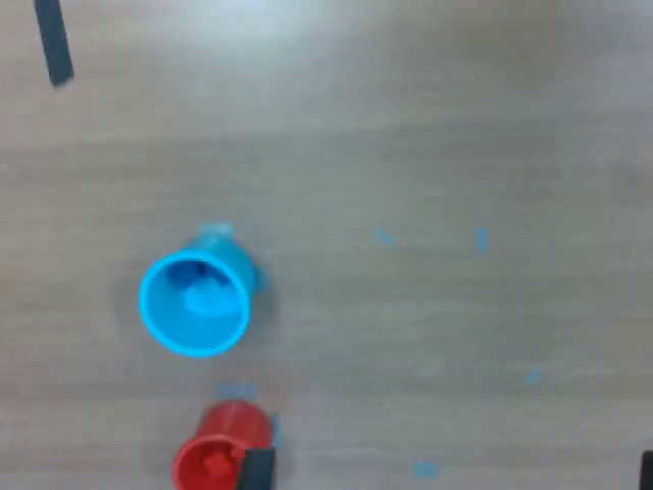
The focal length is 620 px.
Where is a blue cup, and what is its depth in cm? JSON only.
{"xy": [196, 293], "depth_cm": 62.2}
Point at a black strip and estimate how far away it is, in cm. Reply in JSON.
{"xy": [59, 46], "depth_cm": 55.7}
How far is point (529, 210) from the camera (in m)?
0.57
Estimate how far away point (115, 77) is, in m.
0.56
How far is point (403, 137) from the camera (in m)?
0.56
